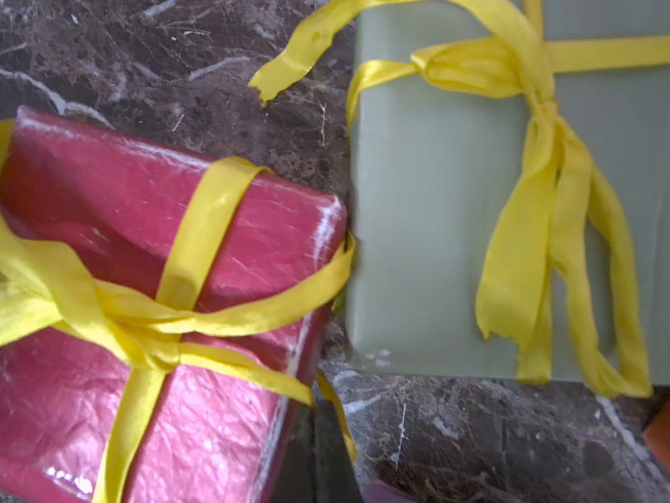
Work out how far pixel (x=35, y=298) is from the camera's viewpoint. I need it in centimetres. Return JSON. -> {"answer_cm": 9.1}
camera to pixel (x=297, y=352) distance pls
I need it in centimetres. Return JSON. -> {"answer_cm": 10.0}
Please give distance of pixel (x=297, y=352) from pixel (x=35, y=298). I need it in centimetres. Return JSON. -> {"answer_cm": 8.9}
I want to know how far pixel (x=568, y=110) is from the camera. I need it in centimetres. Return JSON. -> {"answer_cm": 11.3}
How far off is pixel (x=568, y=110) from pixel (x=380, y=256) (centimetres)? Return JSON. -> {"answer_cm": 8.3}
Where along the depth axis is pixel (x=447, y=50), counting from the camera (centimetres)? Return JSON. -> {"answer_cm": 10.4}
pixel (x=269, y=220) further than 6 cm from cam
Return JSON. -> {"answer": true}
